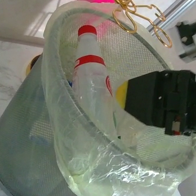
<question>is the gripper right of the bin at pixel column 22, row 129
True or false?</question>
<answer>true</answer>
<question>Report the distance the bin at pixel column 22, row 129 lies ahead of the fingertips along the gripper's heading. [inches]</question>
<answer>6.7</answer>
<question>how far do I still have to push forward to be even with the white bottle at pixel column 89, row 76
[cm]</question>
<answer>20.2</answer>
